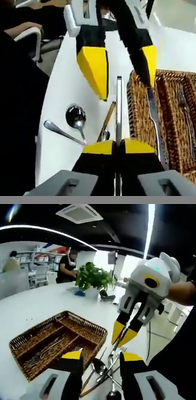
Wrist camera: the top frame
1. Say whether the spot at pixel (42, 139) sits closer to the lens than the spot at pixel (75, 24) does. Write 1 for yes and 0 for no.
0
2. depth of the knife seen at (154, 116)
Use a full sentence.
Measured from the camera, the knife seen at (154, 116) is 29.0 cm away.
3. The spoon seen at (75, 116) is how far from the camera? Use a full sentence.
The range from the camera to the spoon seen at (75, 116) is 29.3 cm.
